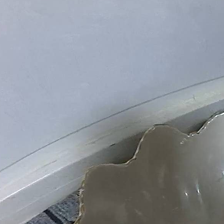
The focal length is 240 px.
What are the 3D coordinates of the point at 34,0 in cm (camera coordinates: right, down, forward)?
(-5.4, -7.5, 13.8)

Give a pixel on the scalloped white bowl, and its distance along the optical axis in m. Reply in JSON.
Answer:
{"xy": [157, 160], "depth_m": 0.181}

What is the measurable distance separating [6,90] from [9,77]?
0.034ft

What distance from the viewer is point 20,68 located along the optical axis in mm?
161

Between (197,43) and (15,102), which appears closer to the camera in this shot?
(15,102)

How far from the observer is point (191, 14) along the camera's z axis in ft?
0.620

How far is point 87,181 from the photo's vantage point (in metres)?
0.158

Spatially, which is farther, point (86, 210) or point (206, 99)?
point (206, 99)

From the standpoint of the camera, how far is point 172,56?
0.211 metres

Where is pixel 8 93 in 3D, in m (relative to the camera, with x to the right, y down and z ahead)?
(-0.079, -0.018, 0.167)

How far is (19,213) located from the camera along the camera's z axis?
0.207 meters

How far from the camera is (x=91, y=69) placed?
188 mm

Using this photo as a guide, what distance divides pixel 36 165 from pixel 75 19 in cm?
13.0

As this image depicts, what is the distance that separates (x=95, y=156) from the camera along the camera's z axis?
220mm

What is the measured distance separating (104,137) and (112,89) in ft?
0.155

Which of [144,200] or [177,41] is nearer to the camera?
[144,200]

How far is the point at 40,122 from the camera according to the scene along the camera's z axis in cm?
19.5
